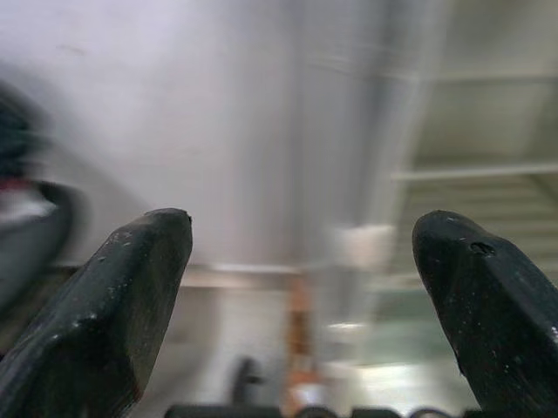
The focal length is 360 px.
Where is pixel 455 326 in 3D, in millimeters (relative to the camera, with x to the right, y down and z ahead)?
(40, 27, 80)

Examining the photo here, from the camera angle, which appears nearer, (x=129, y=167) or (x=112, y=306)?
(x=112, y=306)

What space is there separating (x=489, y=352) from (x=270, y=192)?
2.577 feet

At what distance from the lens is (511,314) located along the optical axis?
0.204ft

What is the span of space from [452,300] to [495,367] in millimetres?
17

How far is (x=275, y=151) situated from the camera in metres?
0.80

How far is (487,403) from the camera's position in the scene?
0.229 ft

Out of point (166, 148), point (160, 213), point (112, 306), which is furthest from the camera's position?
point (166, 148)

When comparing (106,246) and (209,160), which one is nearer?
(106,246)

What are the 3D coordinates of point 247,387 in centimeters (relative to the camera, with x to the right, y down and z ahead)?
(-7.7, 41.8, 82.1)

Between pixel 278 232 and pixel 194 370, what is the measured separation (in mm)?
390

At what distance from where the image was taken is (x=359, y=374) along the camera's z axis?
594mm

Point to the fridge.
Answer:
(453, 174)

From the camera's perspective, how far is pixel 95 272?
6.4 centimetres

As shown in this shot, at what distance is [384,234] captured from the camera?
0.28 meters

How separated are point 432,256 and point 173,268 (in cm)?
6.5

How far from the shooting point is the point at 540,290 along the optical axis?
0.06 meters

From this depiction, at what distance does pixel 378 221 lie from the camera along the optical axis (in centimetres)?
26.7
